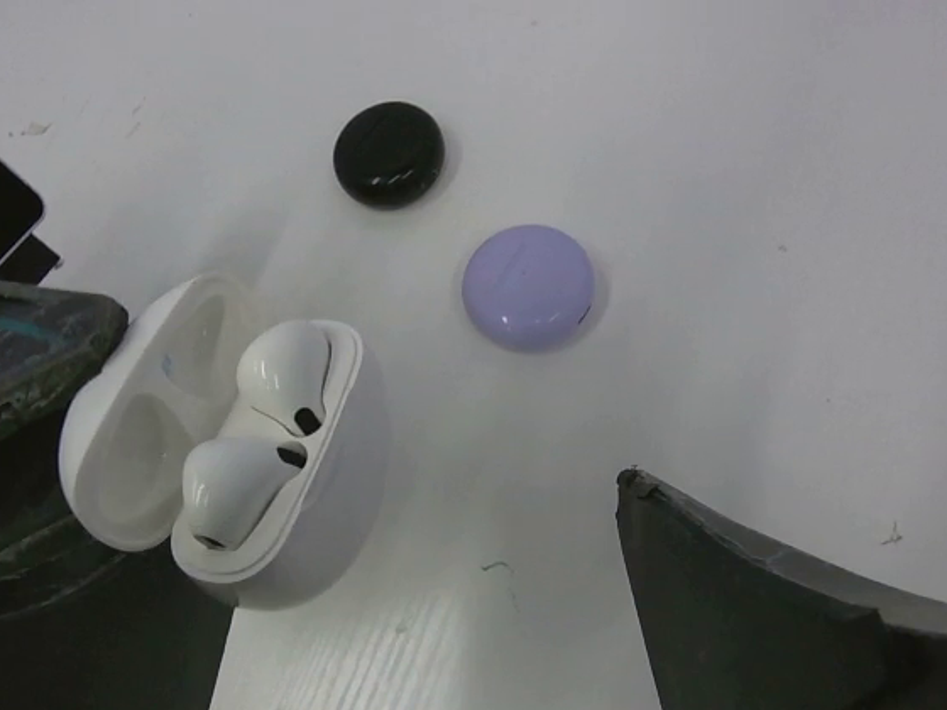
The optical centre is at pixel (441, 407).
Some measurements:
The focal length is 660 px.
- How is the white earbud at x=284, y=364 positioned relative to the camera? Give its x, y, z in cm, where the axes are x right, y down, z forward.
= (-2.4, -0.7, 10.0)
